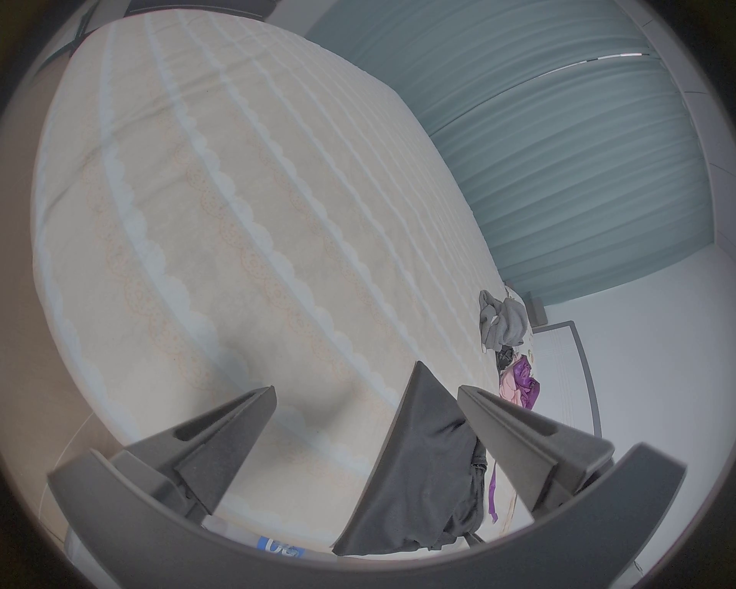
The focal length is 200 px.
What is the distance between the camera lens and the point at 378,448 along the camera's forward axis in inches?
6.68

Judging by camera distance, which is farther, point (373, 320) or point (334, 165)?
point (334, 165)

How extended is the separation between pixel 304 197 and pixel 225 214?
0.279 feet

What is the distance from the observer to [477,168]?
115.9 cm

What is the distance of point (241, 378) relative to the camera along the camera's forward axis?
110mm

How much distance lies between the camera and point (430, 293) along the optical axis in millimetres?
325

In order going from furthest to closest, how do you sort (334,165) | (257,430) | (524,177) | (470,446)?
(524,177)
(470,446)
(334,165)
(257,430)

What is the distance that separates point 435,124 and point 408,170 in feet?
3.95

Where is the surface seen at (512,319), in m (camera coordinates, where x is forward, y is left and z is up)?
(0.486, -0.414, -0.071)

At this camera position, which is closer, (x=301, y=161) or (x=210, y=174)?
(x=210, y=174)

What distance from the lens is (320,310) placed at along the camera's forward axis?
16.9cm

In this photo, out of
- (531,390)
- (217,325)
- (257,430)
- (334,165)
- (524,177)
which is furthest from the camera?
(524,177)

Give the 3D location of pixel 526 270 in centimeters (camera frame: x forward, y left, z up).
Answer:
(138.4, -133.7, 19.9)

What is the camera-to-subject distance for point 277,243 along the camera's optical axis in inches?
6.08

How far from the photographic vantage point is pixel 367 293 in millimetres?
217

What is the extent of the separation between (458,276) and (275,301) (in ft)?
1.45

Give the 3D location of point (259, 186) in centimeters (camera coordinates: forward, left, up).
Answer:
(15.2, 9.7, 9.7)

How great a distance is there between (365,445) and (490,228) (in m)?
1.66

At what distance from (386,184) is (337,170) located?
4.62 inches

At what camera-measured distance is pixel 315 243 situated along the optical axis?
0.18 meters

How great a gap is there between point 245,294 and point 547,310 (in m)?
2.07

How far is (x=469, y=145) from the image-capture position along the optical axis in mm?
1096

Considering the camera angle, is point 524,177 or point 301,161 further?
point 524,177
